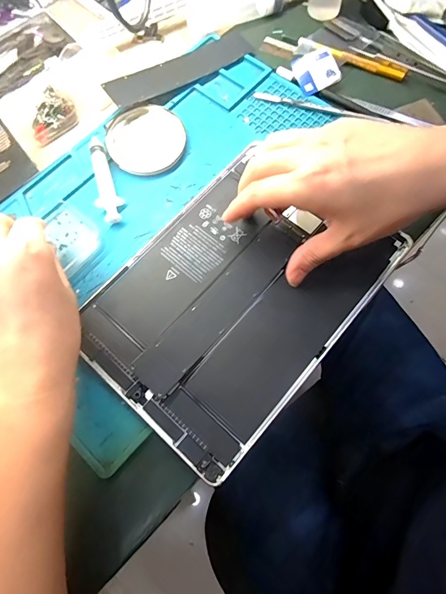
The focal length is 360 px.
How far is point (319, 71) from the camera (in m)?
0.36
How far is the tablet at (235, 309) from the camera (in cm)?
29.5
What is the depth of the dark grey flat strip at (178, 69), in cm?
37.3
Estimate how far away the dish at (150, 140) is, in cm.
34.8
